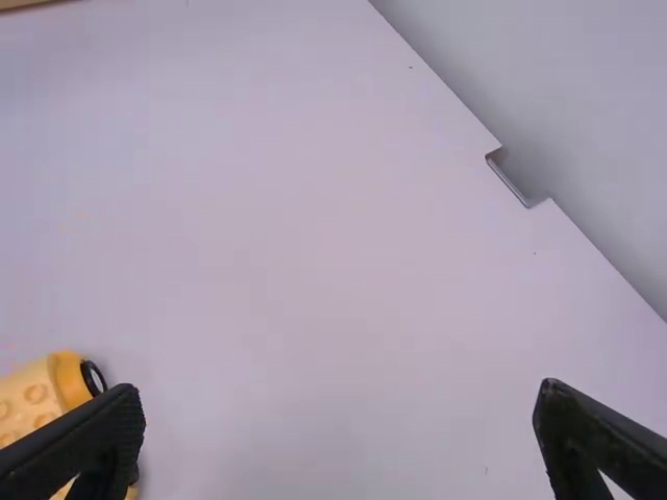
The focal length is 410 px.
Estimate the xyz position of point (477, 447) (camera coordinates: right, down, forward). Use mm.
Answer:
(95, 128, 270)

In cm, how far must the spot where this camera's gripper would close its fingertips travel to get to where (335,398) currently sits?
18.4

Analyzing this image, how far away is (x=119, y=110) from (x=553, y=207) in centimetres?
39.3

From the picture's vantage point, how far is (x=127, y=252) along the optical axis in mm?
289

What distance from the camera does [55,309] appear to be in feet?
0.868

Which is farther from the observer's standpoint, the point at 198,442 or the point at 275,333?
the point at 275,333

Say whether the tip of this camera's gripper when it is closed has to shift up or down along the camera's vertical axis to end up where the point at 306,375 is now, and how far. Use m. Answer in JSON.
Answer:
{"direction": "down", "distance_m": 0.046}

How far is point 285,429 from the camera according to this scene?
0.839 feet

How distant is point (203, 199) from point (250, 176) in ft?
0.139

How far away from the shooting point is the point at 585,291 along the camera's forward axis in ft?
1.111

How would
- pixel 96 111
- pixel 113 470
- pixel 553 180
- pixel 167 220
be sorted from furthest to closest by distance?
pixel 553 180 → pixel 96 111 → pixel 167 220 → pixel 113 470

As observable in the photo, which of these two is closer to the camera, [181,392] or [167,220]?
[181,392]

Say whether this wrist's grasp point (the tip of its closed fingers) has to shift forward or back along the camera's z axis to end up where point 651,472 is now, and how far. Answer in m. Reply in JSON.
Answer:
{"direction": "back", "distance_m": 0.034}

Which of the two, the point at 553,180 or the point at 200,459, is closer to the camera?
the point at 200,459

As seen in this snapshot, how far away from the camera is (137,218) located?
0.989 ft

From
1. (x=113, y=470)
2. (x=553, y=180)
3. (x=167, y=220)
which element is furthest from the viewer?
(x=553, y=180)

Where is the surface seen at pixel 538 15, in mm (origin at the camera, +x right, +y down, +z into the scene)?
(170, -201, 338)

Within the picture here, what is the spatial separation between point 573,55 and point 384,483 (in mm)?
353

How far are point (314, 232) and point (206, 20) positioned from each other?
259mm

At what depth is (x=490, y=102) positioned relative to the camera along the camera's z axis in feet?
1.362

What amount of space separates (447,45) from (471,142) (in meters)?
0.119

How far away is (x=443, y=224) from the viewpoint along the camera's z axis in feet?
1.129

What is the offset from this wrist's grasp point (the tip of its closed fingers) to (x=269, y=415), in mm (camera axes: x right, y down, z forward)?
(-42, 67, 163)

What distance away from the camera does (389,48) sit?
0.432 meters

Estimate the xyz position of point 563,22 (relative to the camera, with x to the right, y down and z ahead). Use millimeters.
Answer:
(183, -187, 324)

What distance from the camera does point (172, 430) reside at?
0.806 feet

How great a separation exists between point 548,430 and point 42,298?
298 mm
